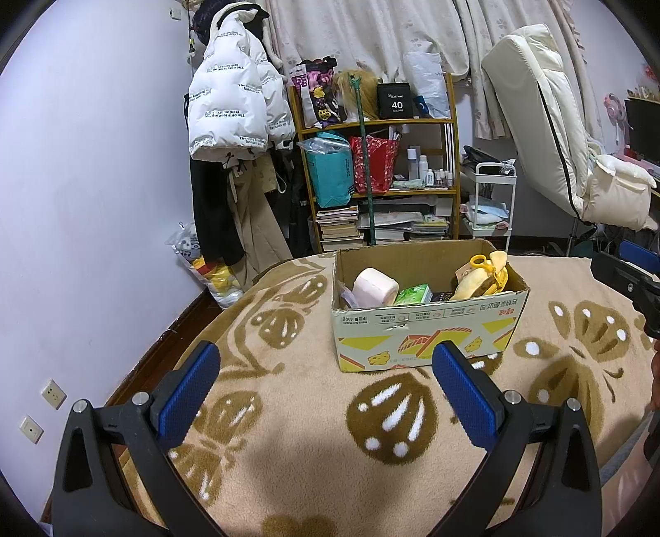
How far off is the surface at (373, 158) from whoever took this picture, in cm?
I'd say 99.8 cm.
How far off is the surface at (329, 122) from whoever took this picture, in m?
Estimated at 0.975 m.
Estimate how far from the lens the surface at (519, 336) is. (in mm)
Roughly 305 mm.
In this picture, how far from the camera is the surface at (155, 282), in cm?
The surface at (155, 282) sits about 95.1 cm away.
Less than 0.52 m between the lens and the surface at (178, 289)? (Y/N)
N.
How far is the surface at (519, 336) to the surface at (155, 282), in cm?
124.7 cm
